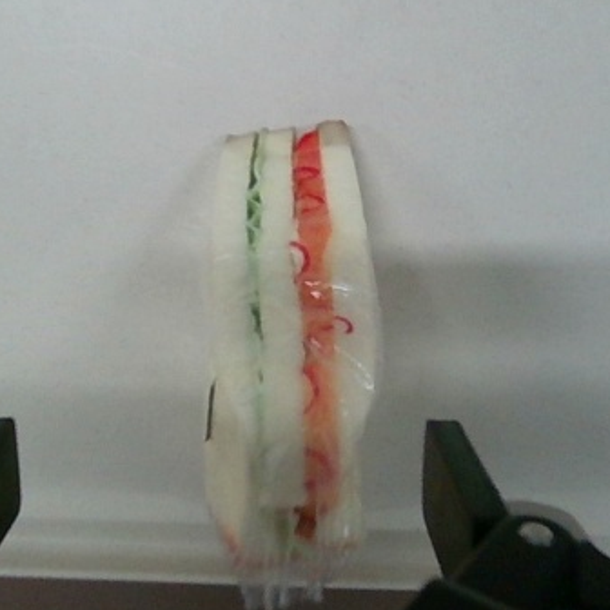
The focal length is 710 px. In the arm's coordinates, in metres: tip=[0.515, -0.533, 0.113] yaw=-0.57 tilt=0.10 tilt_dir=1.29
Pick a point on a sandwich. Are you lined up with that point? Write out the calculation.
Sandwich: pixel (293, 367)
Going straight down, the gripper lands at: (239, 378)
Error right in the picture ≈ 0.015 m
Error up in the picture ≈ 0.003 m
Picture right, in the arm's axes = (cos(yaw), sin(yaw)) = (cos(-0.57), sin(-0.57)) = (0.842, -0.540)
Picture up, in the arm's axes = (-sin(yaw), cos(yaw)) = (0.540, 0.842)
Move = error right · picture right + error up · picture up = 0.015 · (0.842, -0.540) + 0.003 · (0.540, 0.842) = (0.014, -0.006) m
Goal = tip + move = (0.515, -0.533) + (0.014, -0.006) = (0.529, -0.539) m
Length of the move = √(0.014² + (-0.006)²) = 0.015 m
Lined up (within 0.02 m)? 0.015 < 0.02, so yes
